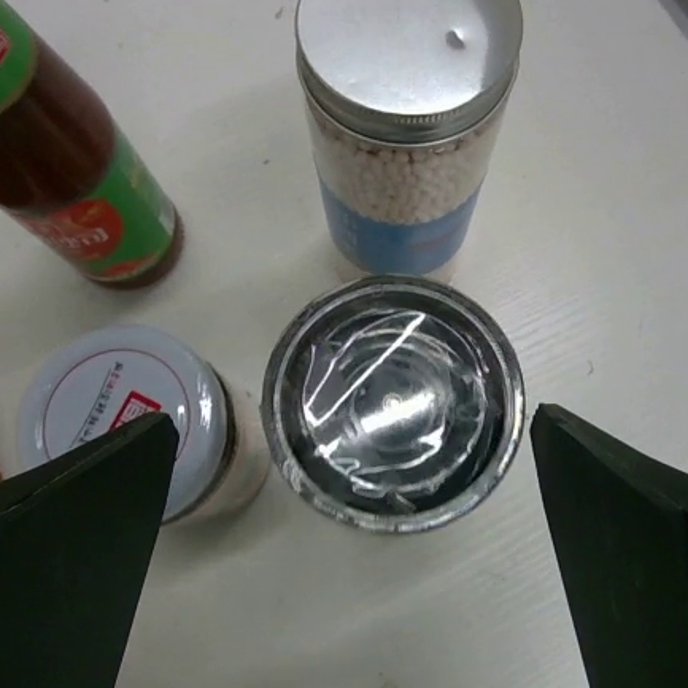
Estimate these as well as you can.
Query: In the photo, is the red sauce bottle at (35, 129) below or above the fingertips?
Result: Above
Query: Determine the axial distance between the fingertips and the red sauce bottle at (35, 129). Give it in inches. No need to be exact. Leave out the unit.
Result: 4
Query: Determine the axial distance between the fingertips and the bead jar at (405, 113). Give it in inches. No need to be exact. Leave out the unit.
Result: 2
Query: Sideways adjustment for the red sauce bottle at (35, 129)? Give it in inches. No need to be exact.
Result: left: 4
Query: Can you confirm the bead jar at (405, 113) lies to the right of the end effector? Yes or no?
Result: Yes
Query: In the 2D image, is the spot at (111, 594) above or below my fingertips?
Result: Below
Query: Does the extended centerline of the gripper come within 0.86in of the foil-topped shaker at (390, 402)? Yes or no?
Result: Yes
